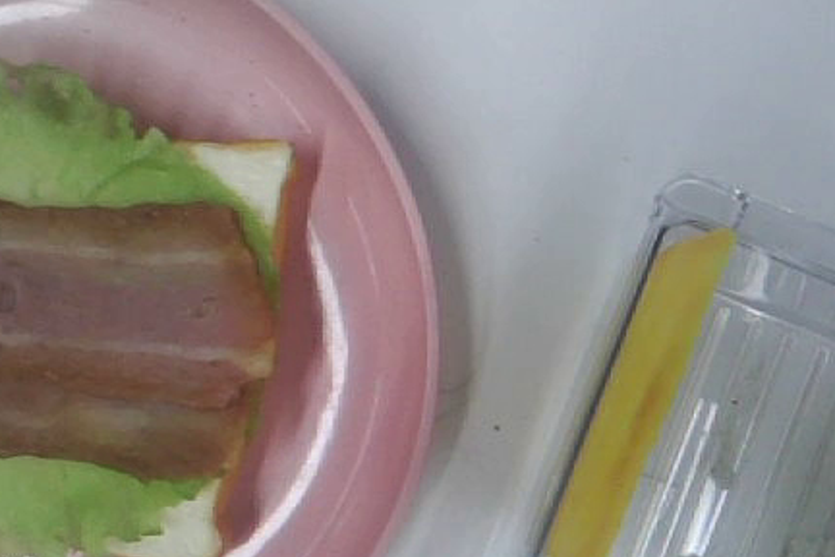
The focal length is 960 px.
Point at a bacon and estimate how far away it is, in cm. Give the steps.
Position in the image: (142, 302)
Opposite edges: (94, 394), (102, 209)
Apparent size = sqrt((102 - 94)**2 + (394 - 209)**2) = 185 px
Actual size ~ 4.4 cm
Depth = focal length * actual size / apparent size = 960 * 4.4 / 185 = 22.8 cm
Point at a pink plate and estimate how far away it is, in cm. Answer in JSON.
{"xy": [180, 43], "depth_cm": 25.2}
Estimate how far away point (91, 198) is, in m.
0.23
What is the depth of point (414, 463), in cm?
24.1
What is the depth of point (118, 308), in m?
0.23
